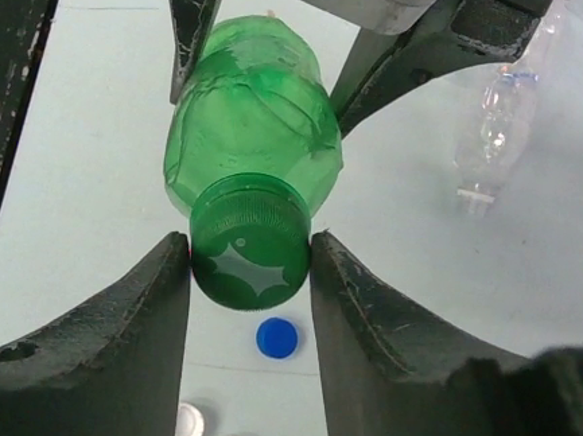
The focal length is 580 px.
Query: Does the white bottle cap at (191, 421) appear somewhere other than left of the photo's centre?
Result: no
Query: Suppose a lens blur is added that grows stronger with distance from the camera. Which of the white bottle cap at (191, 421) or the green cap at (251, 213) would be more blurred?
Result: the white bottle cap
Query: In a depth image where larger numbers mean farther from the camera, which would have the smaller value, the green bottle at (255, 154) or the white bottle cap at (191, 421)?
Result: the green bottle
